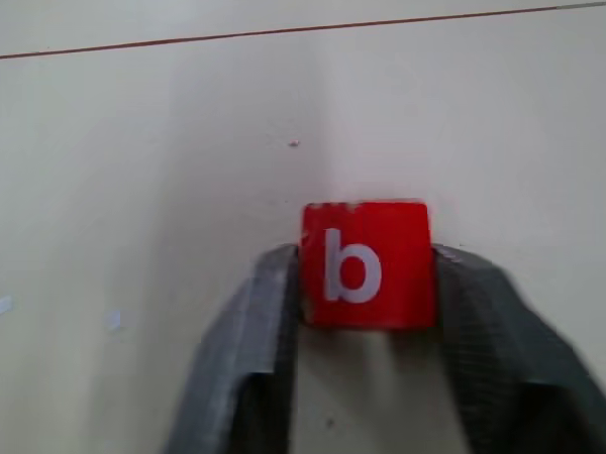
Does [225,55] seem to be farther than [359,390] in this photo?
Yes

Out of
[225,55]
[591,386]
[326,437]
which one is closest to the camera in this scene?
[591,386]

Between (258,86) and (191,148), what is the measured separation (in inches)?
1.28

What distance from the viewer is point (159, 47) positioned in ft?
0.490

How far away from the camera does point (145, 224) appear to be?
4.71 inches

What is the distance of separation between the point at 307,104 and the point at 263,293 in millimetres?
78

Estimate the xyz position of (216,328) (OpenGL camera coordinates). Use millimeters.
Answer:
(-15, -18, -71)

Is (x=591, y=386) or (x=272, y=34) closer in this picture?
(x=591, y=386)

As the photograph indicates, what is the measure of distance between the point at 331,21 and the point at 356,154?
5.8 centimetres

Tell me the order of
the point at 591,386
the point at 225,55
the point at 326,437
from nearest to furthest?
the point at 591,386, the point at 326,437, the point at 225,55

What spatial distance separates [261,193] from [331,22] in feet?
0.242

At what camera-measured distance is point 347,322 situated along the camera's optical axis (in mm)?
93

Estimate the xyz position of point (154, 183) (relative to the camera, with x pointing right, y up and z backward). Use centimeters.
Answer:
(-4.8, 1.4, -12.6)

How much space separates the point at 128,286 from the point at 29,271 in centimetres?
3.2

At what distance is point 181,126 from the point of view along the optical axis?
134 mm

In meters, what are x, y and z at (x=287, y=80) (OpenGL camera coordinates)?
(-0.005, 0.051, -0.138)

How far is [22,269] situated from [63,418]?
1.80 inches

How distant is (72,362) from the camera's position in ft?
0.337

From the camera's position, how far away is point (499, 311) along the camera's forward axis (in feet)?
0.232

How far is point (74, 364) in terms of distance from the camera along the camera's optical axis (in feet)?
0.336

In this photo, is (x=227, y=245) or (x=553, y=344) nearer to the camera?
(x=553, y=344)

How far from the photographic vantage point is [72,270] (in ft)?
0.373

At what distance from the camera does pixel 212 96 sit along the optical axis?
0.453 ft
